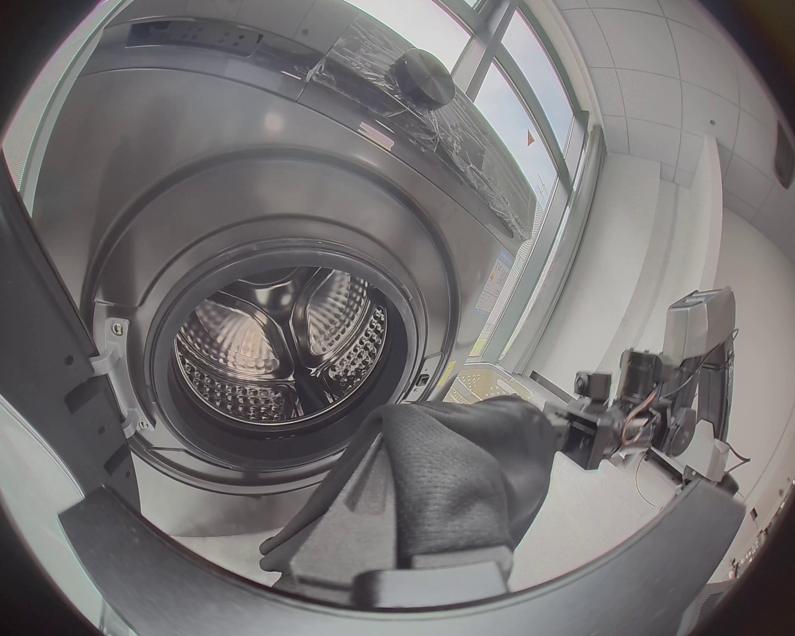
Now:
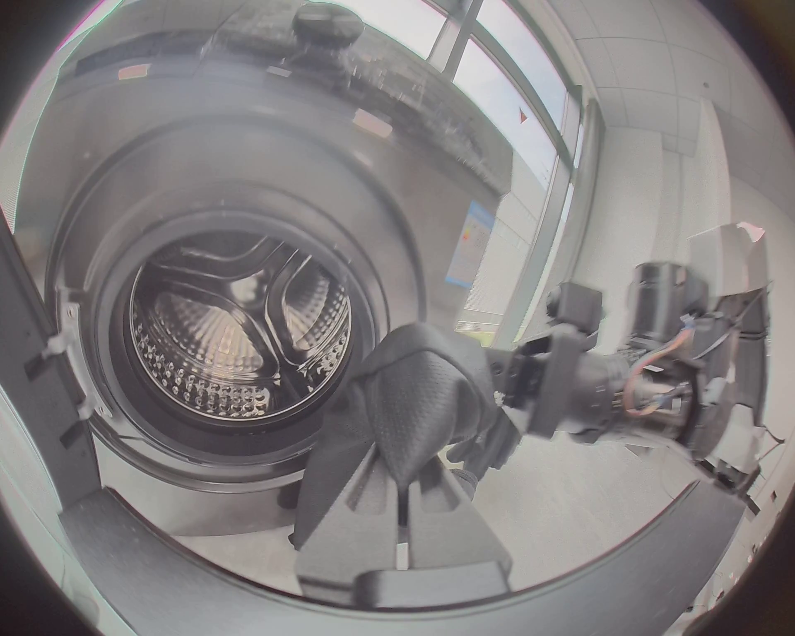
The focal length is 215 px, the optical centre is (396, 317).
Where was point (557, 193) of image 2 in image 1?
[555, 214]
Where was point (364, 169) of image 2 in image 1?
[435, 224]
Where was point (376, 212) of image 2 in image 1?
[435, 259]
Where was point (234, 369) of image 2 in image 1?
[254, 371]
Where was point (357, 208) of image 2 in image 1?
[423, 255]
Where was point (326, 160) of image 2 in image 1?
[408, 214]
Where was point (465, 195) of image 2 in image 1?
[498, 244]
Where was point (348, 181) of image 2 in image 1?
[421, 233]
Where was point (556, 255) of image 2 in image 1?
[548, 273]
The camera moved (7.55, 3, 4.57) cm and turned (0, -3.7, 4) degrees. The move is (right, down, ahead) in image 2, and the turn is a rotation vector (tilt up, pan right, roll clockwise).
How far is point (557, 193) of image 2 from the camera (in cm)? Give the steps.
In image 1: (555, 214)
Lens distortion: too large to triangulate
Estimated depth ≈ 142.5 cm
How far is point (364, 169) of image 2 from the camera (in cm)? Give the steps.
In image 1: (435, 224)
Lens distortion: too large to triangulate
Estimated depth ≈ 16.5 cm
